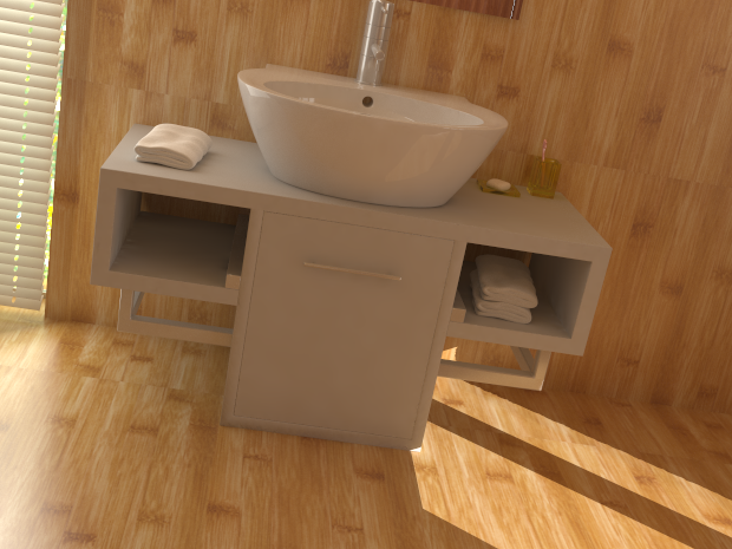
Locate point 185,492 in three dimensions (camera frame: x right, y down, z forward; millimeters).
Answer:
(-372, 451, 2137)

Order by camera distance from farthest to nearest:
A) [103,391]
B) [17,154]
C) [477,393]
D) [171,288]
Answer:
1. [477,393]
2. [17,154]
3. [103,391]
4. [171,288]

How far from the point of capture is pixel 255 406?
7.97 ft

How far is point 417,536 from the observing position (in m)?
2.14

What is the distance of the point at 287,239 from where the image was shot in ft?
7.56

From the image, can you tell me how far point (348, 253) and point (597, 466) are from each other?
85 centimetres

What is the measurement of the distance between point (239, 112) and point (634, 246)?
1.13 metres

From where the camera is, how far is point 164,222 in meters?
2.71

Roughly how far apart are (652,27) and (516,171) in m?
0.49

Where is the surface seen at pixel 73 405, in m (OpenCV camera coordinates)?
(-0.68, 0.30, 2.41)

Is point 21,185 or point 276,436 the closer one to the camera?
point 276,436

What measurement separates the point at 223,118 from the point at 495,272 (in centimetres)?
80

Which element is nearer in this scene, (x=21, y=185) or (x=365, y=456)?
(x=365, y=456)

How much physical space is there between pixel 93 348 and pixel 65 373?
0.17 m

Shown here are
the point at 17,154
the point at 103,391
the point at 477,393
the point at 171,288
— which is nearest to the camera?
the point at 171,288

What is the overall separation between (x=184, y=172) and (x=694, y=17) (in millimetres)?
1359

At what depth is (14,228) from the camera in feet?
9.08

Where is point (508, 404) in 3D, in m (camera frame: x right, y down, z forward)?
(0.39, 0.36, 2.86)

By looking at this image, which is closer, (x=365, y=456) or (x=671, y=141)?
(x=365, y=456)

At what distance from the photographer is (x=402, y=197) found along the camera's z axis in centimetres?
234

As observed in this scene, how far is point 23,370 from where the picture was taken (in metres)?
2.53

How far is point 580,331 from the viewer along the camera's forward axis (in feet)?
7.93

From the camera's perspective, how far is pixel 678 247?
2.90 meters
